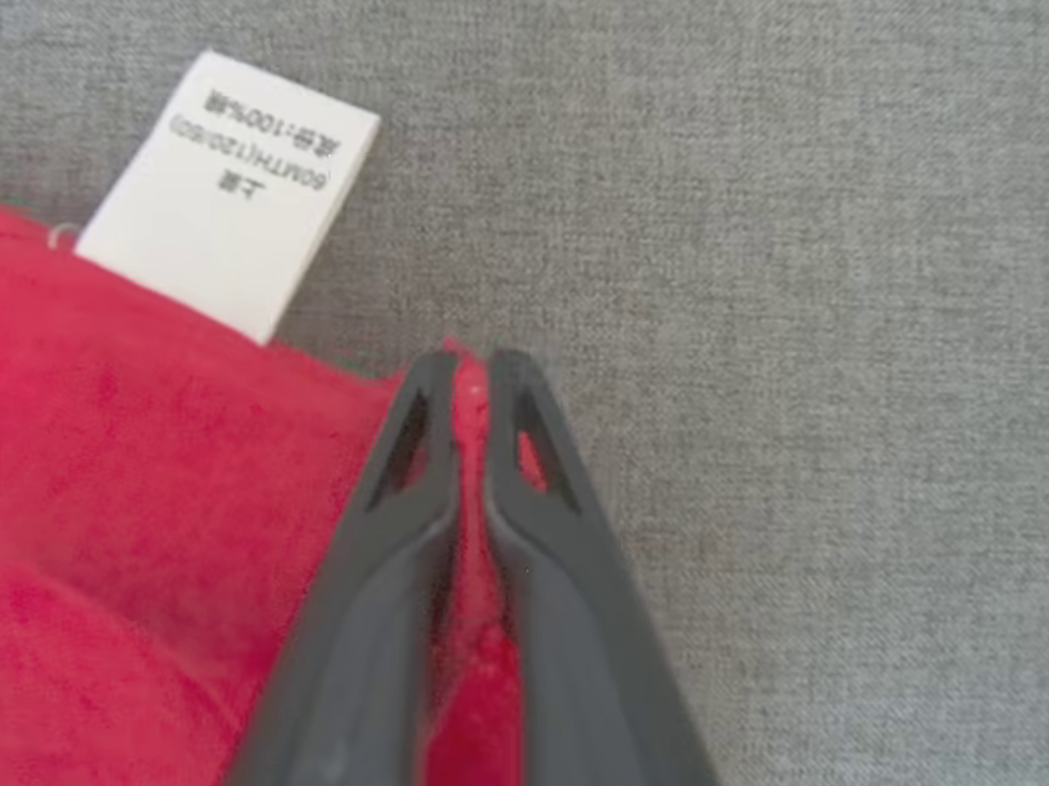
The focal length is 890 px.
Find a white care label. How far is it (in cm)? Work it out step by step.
Location: (224, 200)
Edges: (171, 299), (281, 78)
Apparent size = √((281 - 171)² + (299 - 78)²) = 247 px
Real size ≈ 3.1 cm
Distance from the camera = focal length · real size / apparent size = 890 · 3.1 / 247 = 11.2 cm
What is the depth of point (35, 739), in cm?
13.4
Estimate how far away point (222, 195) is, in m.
0.112
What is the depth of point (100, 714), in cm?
13.2
